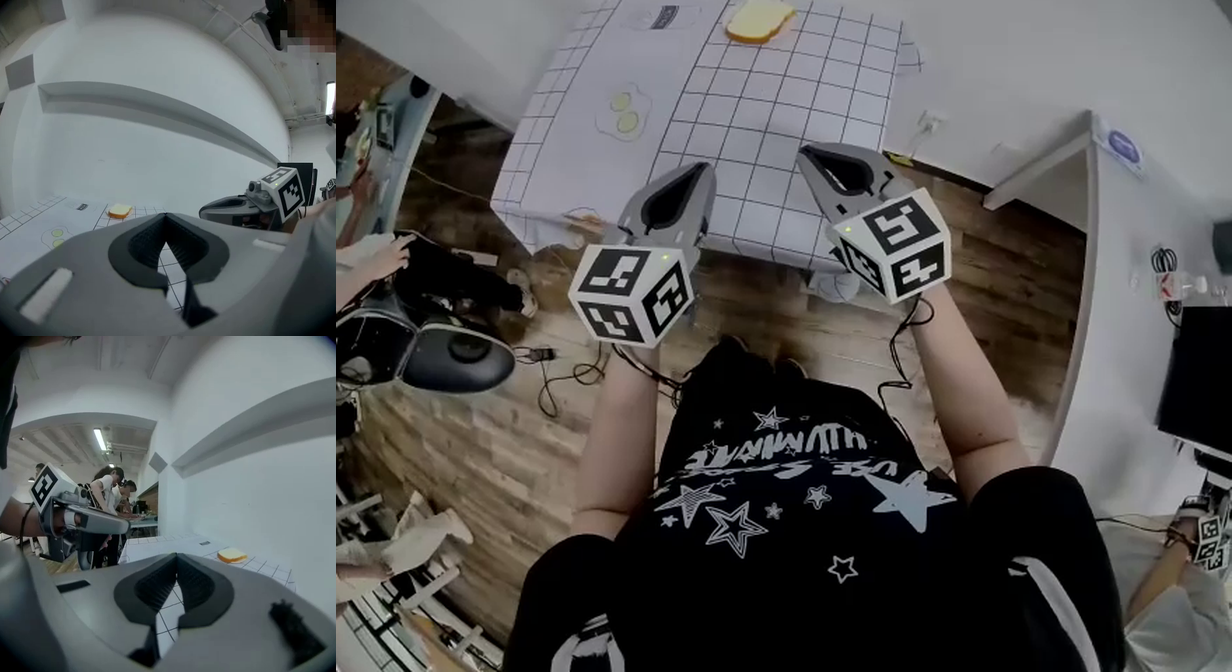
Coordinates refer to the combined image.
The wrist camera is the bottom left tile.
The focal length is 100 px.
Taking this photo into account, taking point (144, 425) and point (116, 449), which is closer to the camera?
point (144, 425)

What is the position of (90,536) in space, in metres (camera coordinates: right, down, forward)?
(-0.139, 0.058, 0.151)

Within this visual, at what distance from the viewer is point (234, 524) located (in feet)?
1.76

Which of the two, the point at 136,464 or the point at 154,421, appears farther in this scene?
the point at 136,464

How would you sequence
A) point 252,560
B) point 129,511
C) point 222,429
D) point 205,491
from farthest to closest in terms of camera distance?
1. point 129,511
2. point 205,491
3. point 222,429
4. point 252,560

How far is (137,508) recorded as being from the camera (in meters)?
2.18

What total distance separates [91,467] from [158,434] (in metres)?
4.16

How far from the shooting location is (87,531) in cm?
12.9

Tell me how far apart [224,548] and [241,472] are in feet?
1.59

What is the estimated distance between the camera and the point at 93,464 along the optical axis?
142.06 inches

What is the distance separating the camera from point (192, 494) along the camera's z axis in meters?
0.95

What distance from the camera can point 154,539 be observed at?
2.379 ft

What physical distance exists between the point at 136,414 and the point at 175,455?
0.82m

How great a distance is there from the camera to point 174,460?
0.98 metres

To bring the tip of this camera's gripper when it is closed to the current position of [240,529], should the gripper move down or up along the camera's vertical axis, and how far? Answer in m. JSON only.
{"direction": "down", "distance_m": 0.107}

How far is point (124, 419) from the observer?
104.7 centimetres

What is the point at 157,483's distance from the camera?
6.101 feet

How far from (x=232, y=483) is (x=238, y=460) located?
152 millimetres

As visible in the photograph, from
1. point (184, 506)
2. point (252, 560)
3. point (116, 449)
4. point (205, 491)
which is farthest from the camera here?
point (116, 449)

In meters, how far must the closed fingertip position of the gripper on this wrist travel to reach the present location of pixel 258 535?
0.56

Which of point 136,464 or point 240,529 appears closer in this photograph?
point 240,529

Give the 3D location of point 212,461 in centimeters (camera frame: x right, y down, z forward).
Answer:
(34.5, -33.6, 69.6)

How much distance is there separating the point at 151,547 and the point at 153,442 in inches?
47.96

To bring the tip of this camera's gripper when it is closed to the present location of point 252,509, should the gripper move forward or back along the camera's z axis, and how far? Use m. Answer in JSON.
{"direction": "forward", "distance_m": 0.323}

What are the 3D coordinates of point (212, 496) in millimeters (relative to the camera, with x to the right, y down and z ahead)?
(339, -58, 711)

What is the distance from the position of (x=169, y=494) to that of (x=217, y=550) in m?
0.73

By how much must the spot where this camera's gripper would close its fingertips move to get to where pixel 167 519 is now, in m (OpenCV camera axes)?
(-0.008, 0.124, 0.964)
